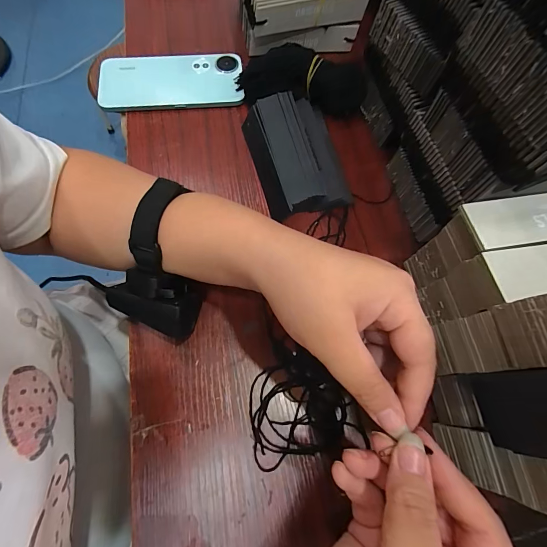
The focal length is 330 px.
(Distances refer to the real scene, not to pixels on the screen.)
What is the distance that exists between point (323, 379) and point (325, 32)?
380mm

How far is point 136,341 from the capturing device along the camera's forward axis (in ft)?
0.875

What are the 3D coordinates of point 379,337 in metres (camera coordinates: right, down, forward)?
(0.064, 0.038, 0.219)

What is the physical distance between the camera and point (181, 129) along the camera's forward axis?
338mm

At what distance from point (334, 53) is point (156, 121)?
240 millimetres

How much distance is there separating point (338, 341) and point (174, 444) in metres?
0.158

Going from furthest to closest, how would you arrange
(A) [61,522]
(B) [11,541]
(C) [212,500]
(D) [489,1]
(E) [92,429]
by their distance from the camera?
1. (E) [92,429]
2. (C) [212,500]
3. (D) [489,1]
4. (A) [61,522]
5. (B) [11,541]

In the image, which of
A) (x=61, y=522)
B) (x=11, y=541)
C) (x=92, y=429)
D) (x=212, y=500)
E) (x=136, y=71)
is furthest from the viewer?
(x=136, y=71)

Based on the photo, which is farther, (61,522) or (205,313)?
(205,313)

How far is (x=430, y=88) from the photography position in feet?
0.914

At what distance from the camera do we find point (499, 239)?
0.212 meters

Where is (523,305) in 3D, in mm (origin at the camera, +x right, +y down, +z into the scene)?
(122, 14, 180)

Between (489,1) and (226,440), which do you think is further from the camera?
(226,440)

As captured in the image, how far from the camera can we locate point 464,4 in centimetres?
23.5

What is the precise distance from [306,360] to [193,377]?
9.2 centimetres

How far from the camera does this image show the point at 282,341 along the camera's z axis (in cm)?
28.2

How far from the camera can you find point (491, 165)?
23.6cm

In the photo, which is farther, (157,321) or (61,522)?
(157,321)

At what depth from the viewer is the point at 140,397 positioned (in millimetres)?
255

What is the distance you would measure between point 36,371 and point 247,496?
0.168m

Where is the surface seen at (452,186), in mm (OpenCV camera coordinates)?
(139, -71, 273)

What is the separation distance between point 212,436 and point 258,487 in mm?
46

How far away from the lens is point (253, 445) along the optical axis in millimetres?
256
